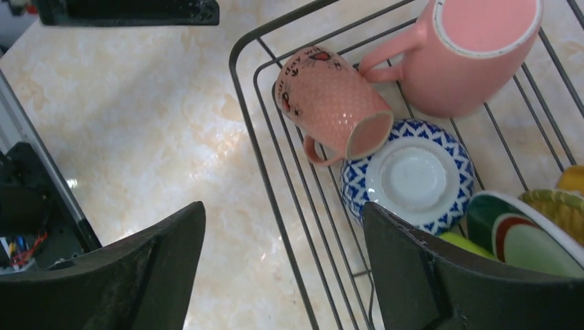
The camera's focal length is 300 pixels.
- After a top-bottom mirror of this image, would the blue-white patterned bowl at (414, 177) sit in the right or left half?
- right
- To centre the blue-white patterned bowl at (414, 177) by extending the frame, which side should I extend, left or right?
- right
